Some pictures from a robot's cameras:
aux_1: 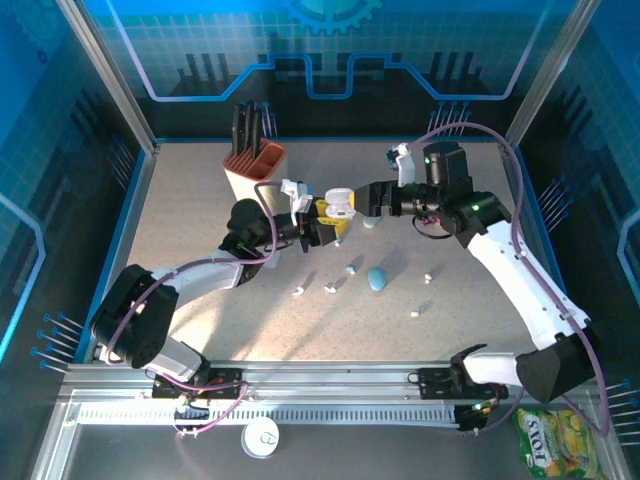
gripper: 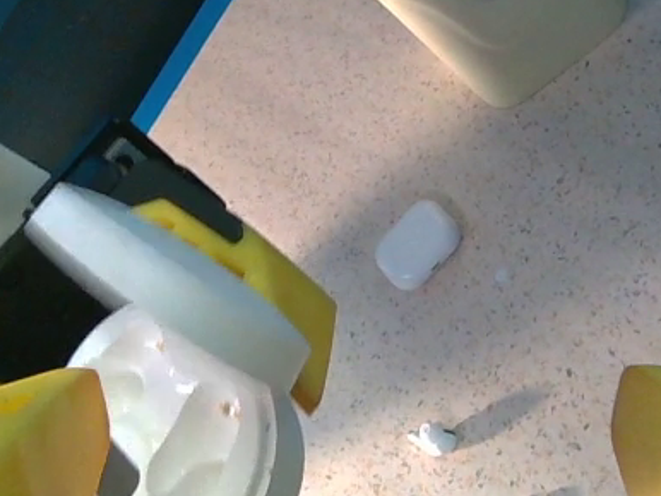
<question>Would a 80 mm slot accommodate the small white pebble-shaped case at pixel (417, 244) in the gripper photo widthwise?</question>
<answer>Yes</answer>
